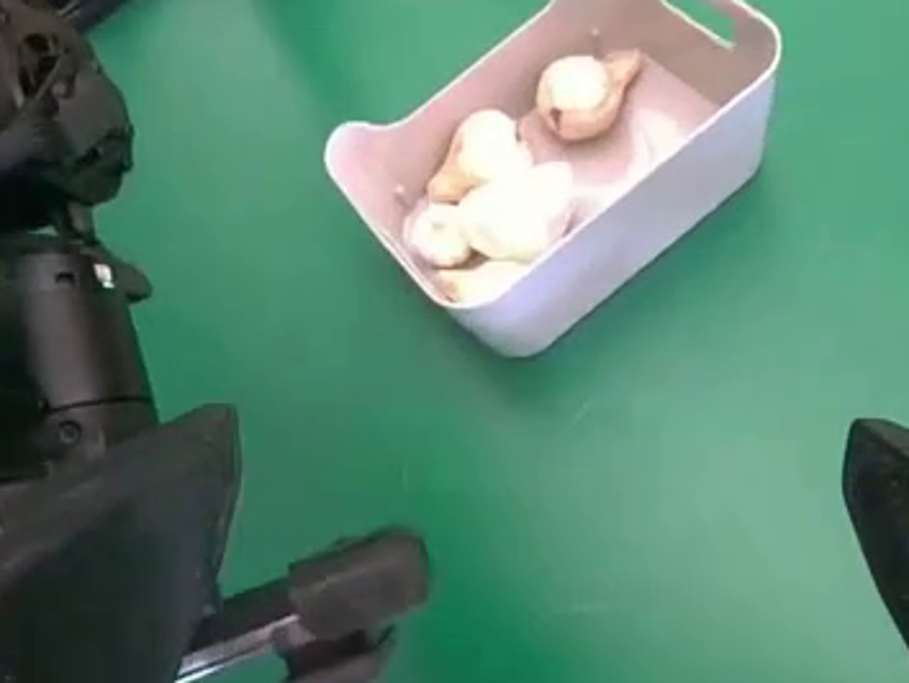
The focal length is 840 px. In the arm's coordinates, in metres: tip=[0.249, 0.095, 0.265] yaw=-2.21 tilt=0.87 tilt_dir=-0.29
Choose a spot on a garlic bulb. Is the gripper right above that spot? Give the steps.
Garlic bulb: pixel (586, 80)
Going straight down, the gripper lands at: (744, 615)
Error right in the picture ≈ -0.043 m
Error up in the picture ≈ 0.263 m
Picture right, in the arm's axes = (cos(yaw), sin(yaw)) = (cos(-2.21), sin(-2.21)) = (-0.597, -0.803)
Picture up, in the arm's axes = (-sin(yaw), cos(yaw)) = (0.803, -0.597)
Move = error right × picture right + error up × picture up = -0.043 × (-0.597, -0.803) + 0.263 × (0.803, -0.597) = (0.237, -0.122) m
Goal = tip + move = (0.249, 0.095) + (0.237, -0.122) = (0.486, -0.027) m
Distance to move = √(0.237² + (-0.122)²) = 0.267 m
Lined up (within 0.02 m)? 0.267 ≥ 0.02, so no
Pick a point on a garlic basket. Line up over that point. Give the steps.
Garlic basket: pixel (671, 163)
Going straight down, the gripper lands at: (744, 615)
Error right in the picture ≈ -0.002 m
Error up in the picture ≈ 0.178 m
Picture right, in the arm's axes = (cos(yaw), sin(yaw)) = (cos(-2.21), sin(-2.21)) = (-0.597, -0.803)
Picture up, in the arm's axes = (-sin(yaw), cos(yaw)) = (0.803, -0.597)
Move = error right × picture right + error up × picture up = -0.002 × (-0.597, -0.803) + 0.178 × (0.803, -0.597) = (0.144, -0.105) m
Goal = tip + move = (0.249, 0.095) + (0.144, -0.105) = (0.393, -0.010) m
Distance to move = √(0.144² + (-0.105)²) = 0.178 m
Lined up to begin with (within 0.02 m)? 0.178 ≥ 0.02, so no
